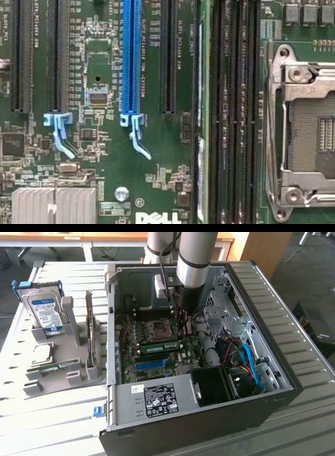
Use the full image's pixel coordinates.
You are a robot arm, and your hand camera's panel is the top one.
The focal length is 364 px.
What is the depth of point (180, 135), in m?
0.211
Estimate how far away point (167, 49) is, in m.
0.204
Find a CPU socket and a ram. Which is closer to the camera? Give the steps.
CPU socket: at (330, 127), depth ~ 21.3 cm
Ram: at (202, 107), depth ~ 18.9 cm
Depths: 18.9 < 21.3
Answer: ram
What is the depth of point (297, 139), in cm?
21.1
